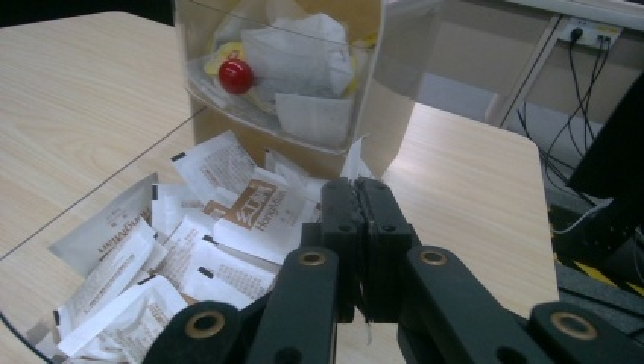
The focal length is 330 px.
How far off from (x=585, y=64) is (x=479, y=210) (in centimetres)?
137.1

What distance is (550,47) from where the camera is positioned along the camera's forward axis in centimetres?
127.1

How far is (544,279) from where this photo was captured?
26.8 cm

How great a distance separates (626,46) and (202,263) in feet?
5.37

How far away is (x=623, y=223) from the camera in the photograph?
1154 millimetres

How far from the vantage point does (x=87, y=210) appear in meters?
0.26

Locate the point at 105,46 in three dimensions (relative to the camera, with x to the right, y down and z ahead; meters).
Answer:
(-0.329, -0.207, 0.499)

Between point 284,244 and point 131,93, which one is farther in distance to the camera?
point 131,93

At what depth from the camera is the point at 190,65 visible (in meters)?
0.20

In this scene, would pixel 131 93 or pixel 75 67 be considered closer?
pixel 131 93

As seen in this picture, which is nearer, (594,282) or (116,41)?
(116,41)

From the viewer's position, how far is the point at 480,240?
11.51 inches

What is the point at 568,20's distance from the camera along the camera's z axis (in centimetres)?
120.6

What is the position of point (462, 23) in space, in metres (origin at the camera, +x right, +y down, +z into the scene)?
(0.590, -0.664, 1.373)

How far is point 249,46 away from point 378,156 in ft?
0.44

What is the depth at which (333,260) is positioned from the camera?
0.232ft

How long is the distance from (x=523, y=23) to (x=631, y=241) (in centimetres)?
94.6

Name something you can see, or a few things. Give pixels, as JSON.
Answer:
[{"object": "packet", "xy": [353, 161]}]
